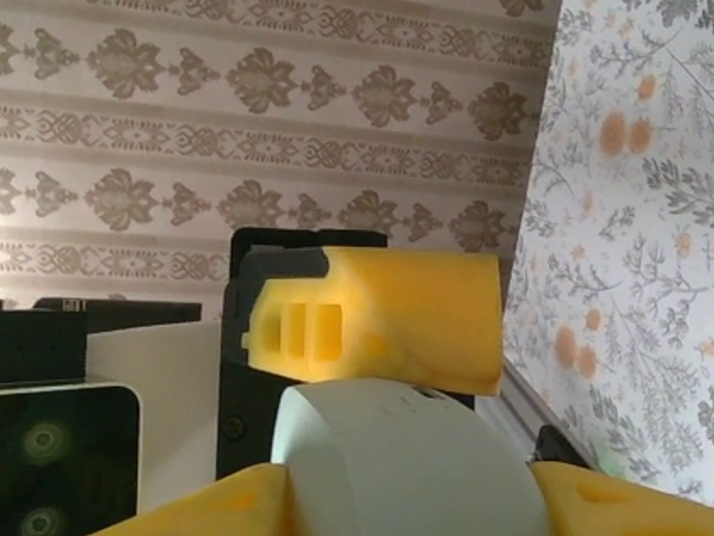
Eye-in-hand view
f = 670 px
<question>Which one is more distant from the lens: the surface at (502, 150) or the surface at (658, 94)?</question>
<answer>surface at (502, 150)</answer>
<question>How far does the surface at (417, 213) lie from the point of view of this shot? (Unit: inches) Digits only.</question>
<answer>31.0</answer>
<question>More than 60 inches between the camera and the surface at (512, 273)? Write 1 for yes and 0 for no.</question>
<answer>0</answer>
